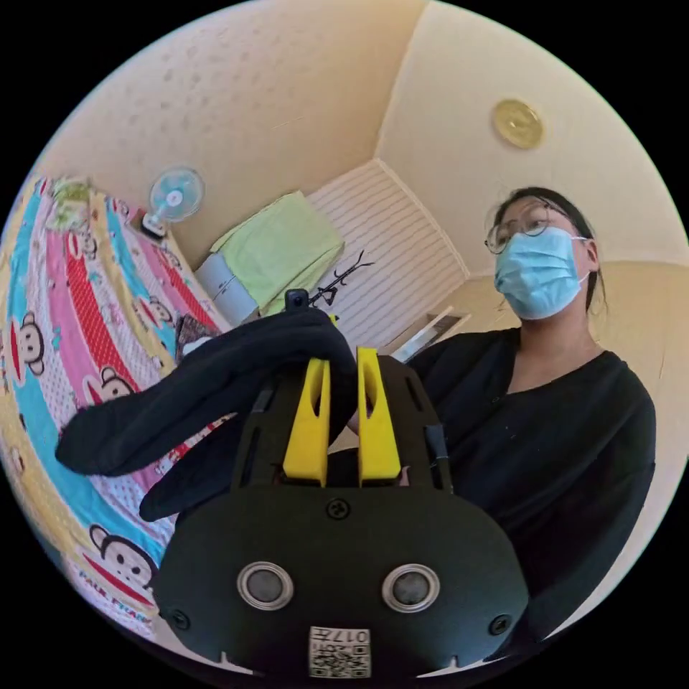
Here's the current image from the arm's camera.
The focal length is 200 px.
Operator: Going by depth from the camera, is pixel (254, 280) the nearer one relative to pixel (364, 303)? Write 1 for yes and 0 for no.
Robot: 1
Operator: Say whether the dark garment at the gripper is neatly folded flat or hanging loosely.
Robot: The dark garment is hanging loosely over the gripper.
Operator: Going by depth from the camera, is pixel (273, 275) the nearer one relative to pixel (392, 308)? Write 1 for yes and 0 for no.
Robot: 1
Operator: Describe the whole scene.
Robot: A gripper with a dark garment draped at its jaws is seen in a small room with pale walls. A person wearing glasses, a face mask and a dark top is on the right. On the left is a bed with a colourful cartoon monkey cover, with a small fan beyond it and a green cloth draped over something near the back wall.
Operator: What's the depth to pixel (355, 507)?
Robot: 0.05m
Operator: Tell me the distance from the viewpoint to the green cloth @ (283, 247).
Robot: 1.55m
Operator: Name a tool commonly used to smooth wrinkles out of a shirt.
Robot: A clothes iron
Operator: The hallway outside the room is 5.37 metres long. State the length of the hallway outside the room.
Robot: The hallway is 5.37 metres long.
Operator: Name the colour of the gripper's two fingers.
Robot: Bright yellow
